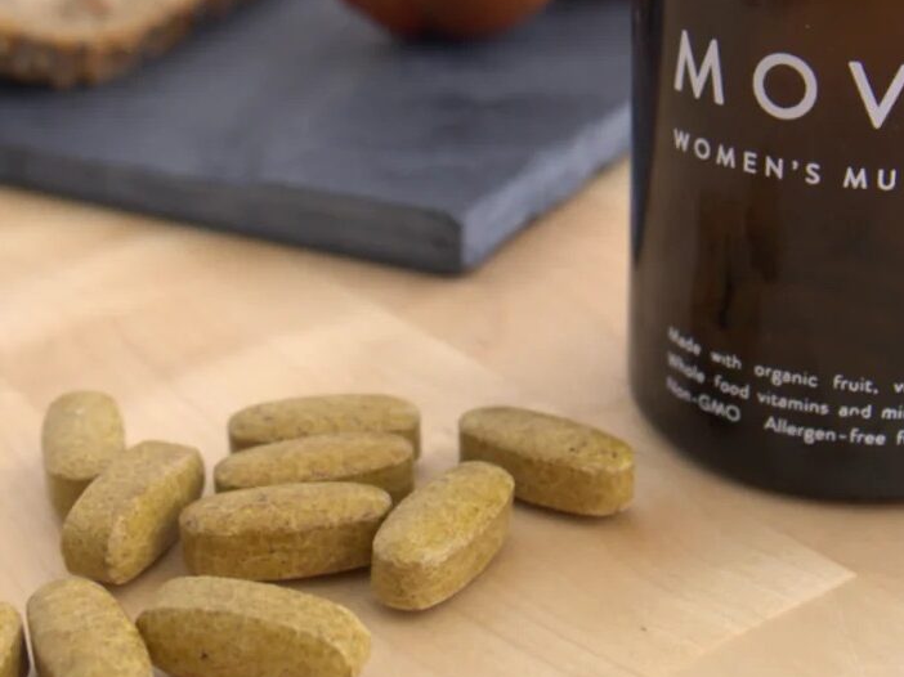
> Let me know the depth of the oval pill seen at (255,640). Report lengths in cm. Number only.
26.0
